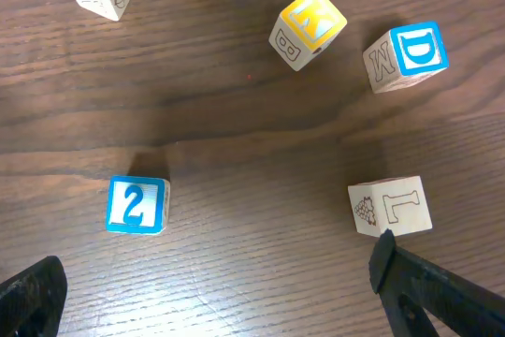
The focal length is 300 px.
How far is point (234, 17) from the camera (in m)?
0.209
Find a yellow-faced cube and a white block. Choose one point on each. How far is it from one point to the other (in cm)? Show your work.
Yellow-faced cube: at (311, 21), depth ≈ 17.8 cm
White block: at (388, 201), depth ≈ 16.9 cm
Gap across the image ≈ 11.2 cm
Depth gap = 17.8 - 16.9 = 0.9 cm
Distance = √(gap across the image² + depth gap²) = √(11.2² + 0.9²) = 11.2 cm
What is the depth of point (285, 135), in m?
0.202
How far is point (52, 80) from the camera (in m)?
0.198
